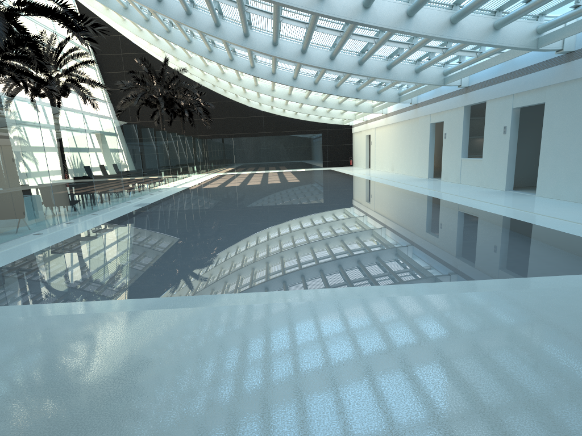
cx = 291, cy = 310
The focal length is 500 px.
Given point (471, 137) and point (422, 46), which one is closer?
point (422, 46)

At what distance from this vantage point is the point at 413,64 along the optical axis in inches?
647

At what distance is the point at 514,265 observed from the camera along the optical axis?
592 cm

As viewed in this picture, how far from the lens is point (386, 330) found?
391cm

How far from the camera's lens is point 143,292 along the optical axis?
18.2 ft

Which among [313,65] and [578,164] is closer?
[578,164]

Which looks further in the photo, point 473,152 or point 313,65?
point 473,152

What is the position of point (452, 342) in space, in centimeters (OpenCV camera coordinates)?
(117, 23, 361)

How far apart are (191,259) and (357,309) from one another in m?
3.50

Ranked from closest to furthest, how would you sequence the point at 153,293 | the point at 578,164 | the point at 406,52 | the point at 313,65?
the point at 153,293, the point at 578,164, the point at 406,52, the point at 313,65

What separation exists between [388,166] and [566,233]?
73.2 ft

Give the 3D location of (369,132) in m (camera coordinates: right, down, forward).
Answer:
(5.34, -12.06, 33.63)

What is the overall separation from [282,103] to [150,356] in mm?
33192

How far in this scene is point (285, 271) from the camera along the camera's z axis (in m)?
6.20

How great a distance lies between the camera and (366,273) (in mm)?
5873

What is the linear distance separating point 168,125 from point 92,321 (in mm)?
38107

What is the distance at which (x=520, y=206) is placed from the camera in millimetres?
10944

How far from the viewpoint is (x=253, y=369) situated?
331 cm

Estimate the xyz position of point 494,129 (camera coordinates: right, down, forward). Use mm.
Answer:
(6155, -5487, 15009)

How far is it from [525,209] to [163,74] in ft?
78.7

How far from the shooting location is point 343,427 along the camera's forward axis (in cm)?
257

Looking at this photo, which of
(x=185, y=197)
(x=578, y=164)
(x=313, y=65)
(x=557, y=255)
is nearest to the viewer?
(x=557, y=255)

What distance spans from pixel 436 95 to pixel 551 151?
9218mm
